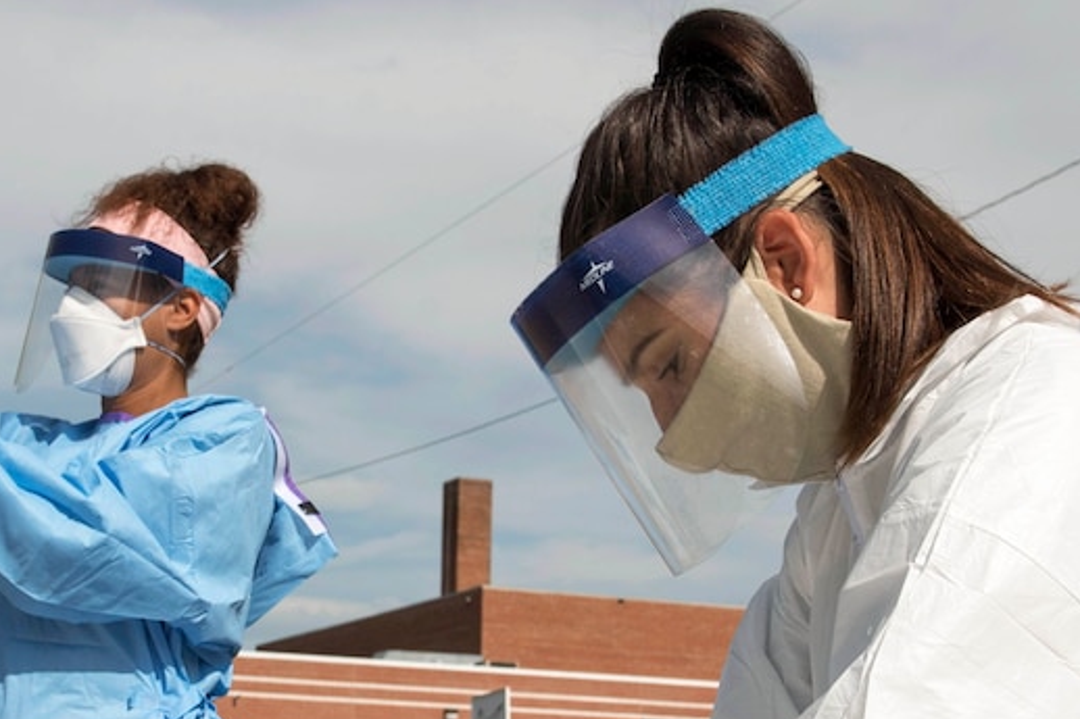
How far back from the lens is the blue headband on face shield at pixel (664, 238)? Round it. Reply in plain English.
Relative to the camera, the blue headband on face shield at pixel (664, 238) sits at a depth of 1.4 m.
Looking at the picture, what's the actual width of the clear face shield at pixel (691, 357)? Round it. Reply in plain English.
The physical width of the clear face shield at pixel (691, 357) comes out to 0.2 m.
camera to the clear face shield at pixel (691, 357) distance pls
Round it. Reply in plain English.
In this image, the depth of the clear face shield at pixel (691, 357) is roughly 1.5 m.
